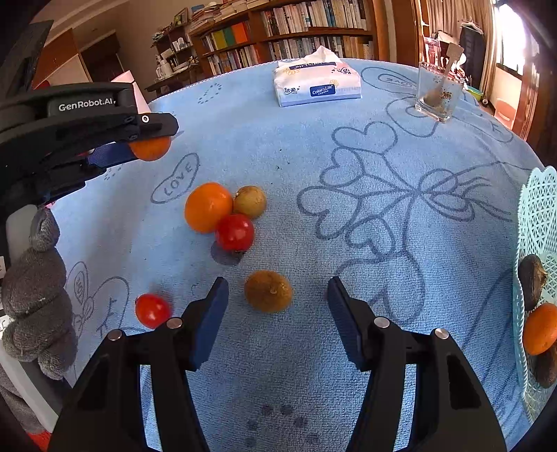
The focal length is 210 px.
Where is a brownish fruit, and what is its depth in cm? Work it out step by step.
Pixel: (250, 202)
Edge pixels: (235, 195), (266, 207)
Apparent size = √((266 − 235)² + (207 − 195)²) = 33 px
True size ≈ 2.5 cm
Distance = focal length × true size / apparent size = 210 × 2.5 / 33 = 15.9 cm
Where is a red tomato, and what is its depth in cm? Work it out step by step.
Pixel: (235, 232)
Edge pixels: (215, 233), (254, 233)
Apparent size = 254 − 215 = 39 px
True size ≈ 2.8 cm
Distance = focal length × true size / apparent size = 210 × 2.8 / 39 = 15.1 cm
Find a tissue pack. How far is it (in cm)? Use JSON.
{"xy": [317, 85], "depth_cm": 24.5}
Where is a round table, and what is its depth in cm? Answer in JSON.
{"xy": [348, 156], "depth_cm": 18.5}
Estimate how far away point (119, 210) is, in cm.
22.2
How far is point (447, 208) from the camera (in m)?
0.132
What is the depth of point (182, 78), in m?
1.523
